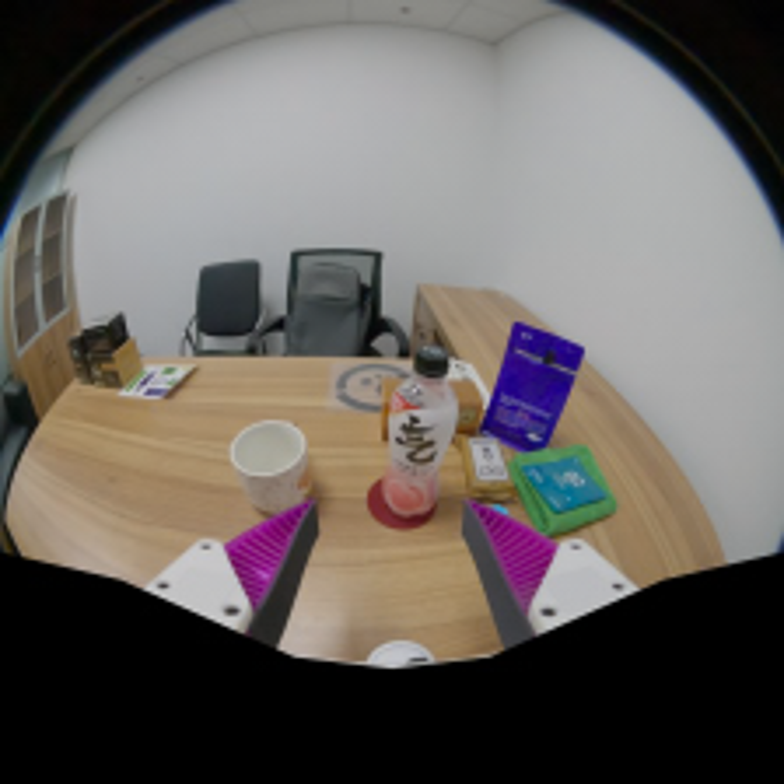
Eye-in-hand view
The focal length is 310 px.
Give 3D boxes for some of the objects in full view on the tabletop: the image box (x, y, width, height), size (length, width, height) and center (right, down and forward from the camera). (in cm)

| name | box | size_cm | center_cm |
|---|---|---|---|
| white cup | [231, 420, 81, 94] | [9.4, 9.2, 8.9] | [-14.3, 9.8, 34.2] |

